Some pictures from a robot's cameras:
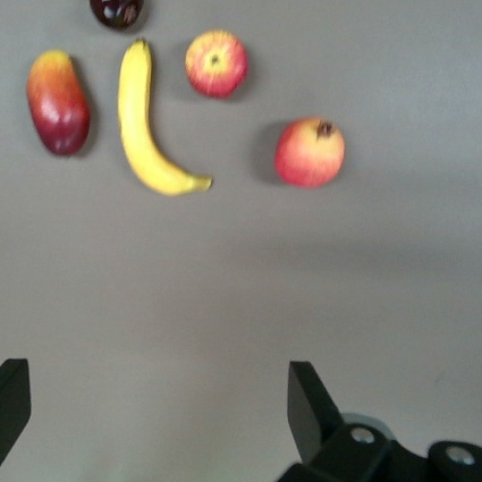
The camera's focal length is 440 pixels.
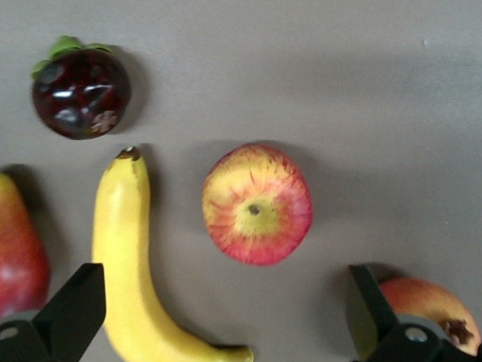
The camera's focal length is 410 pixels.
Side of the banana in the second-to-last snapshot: left.
